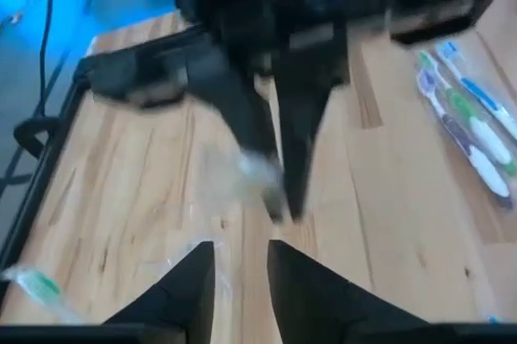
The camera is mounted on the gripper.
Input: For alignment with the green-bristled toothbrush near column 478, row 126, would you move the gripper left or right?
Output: From what I can see, right.
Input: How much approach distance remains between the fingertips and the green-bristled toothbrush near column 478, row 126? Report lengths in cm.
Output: Roughly 24.9 cm.
